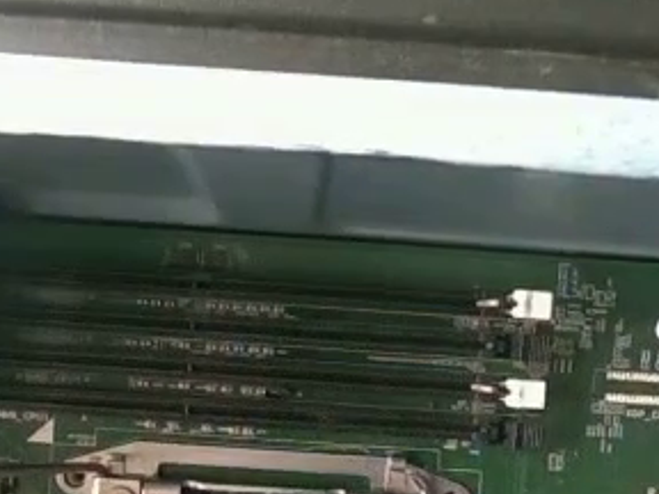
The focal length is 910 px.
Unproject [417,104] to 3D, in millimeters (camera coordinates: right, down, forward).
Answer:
(7, -12, 80)

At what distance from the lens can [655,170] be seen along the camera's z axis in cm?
8.1

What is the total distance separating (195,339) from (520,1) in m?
0.16

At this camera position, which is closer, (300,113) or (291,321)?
(300,113)

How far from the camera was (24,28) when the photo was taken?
0.08 meters

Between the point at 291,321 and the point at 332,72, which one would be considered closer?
the point at 332,72

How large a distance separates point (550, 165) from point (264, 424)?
0.15 meters

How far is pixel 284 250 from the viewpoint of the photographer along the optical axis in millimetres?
228

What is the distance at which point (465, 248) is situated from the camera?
21.7cm

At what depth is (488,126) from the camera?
8.0 cm

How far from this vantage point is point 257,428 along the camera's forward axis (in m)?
0.22

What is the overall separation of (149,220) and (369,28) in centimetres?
15.2

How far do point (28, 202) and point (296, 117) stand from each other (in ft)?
0.52

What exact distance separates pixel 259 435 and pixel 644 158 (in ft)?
0.52

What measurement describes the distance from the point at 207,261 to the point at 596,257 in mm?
96

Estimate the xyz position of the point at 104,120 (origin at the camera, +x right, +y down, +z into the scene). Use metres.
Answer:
(-0.019, -0.011, 0.079)

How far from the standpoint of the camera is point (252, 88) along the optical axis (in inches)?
3.11

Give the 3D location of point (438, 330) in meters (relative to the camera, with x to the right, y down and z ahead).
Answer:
(0.027, 0.021, 0.225)

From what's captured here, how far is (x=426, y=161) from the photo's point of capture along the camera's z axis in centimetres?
8.2

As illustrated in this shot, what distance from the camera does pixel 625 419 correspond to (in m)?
0.23
